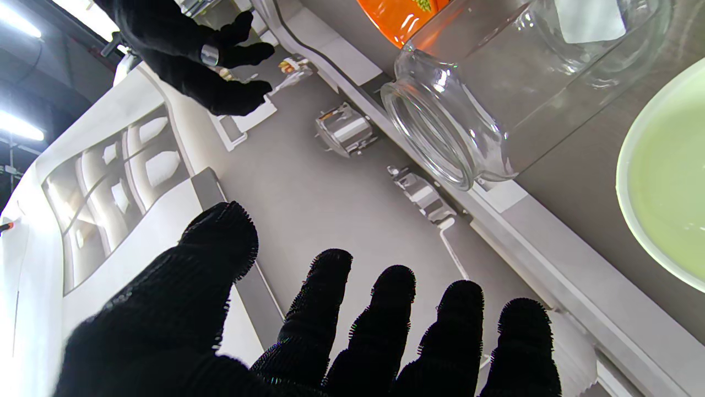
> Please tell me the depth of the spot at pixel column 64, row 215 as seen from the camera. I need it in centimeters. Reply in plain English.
Roughly 78.3 centimetres from the viewpoint.
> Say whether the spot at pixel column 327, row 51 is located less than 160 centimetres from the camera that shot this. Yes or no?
yes
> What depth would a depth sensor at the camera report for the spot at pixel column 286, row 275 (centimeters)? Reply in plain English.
It's about 52.6 centimetres away.
